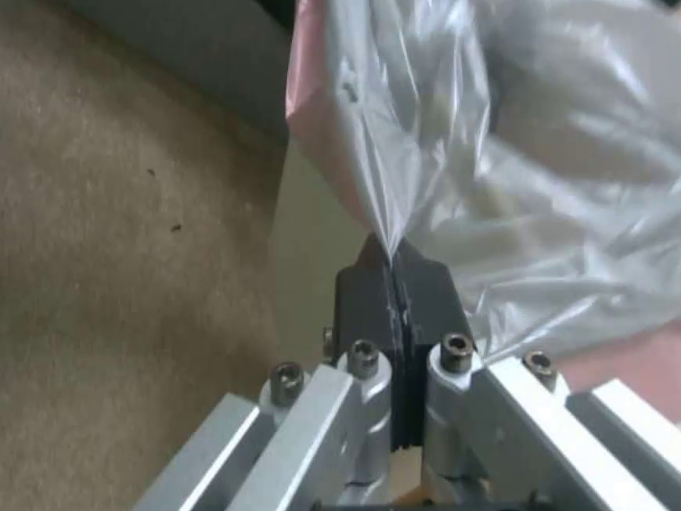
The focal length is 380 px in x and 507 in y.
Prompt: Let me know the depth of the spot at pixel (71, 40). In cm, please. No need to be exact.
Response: Close to 56 cm.

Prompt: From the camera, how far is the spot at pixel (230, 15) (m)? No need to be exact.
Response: Its depth is about 0.61 m.

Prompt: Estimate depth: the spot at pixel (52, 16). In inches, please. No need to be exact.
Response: About 22 in.

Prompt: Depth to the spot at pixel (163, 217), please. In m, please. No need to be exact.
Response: The camera is 0.57 m from the spot at pixel (163, 217).

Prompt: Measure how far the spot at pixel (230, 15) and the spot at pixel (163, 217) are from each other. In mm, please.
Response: approx 266 mm

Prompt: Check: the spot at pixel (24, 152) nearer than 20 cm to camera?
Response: Nope.

